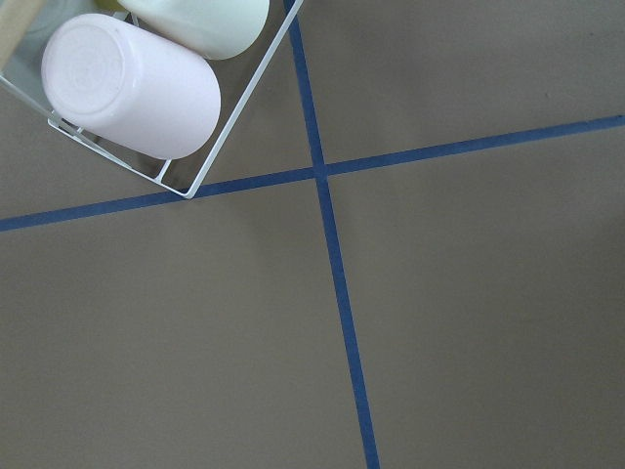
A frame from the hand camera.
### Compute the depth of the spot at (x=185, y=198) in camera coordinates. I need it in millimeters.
386 millimeters

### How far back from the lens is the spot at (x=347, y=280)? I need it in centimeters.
38.1 centimeters

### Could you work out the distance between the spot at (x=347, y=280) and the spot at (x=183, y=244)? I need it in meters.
0.141 meters

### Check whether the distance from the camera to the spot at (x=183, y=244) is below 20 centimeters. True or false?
false

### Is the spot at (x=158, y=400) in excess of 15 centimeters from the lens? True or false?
true

